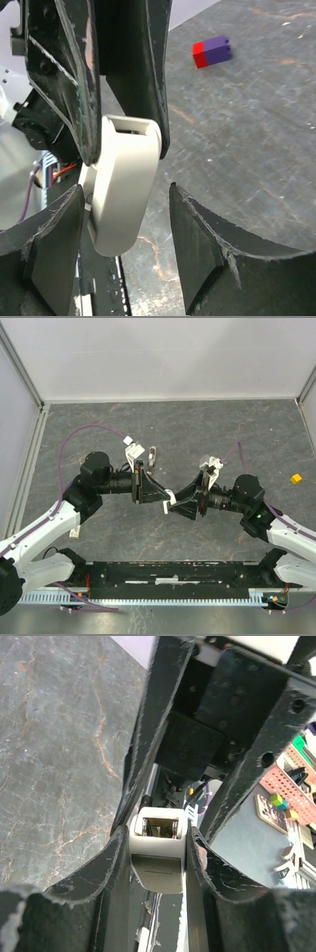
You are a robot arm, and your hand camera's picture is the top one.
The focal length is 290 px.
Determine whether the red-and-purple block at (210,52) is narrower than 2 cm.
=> no
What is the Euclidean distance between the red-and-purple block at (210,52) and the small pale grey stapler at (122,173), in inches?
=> It's about 17.1 in.
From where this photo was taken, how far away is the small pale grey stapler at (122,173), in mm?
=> Looks like 120 mm.
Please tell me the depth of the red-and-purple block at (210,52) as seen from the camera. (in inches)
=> 19.0 in from the camera.
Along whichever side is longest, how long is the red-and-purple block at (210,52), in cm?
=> Somewhere around 6.4 cm.
